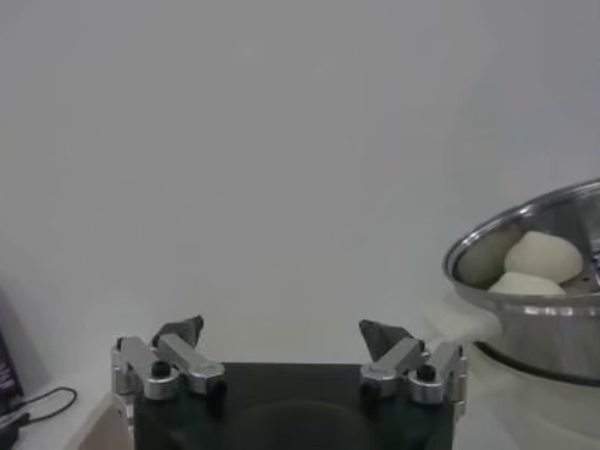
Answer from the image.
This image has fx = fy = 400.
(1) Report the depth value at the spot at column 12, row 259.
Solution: Approx. 71.6 cm.
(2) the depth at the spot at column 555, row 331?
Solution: Approx. 32.2 cm.
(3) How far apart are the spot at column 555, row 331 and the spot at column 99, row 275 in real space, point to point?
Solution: Approx. 69.8 cm.
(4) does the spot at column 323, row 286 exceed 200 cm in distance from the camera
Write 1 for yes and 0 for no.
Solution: 0
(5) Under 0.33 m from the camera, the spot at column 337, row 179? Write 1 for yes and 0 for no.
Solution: 0
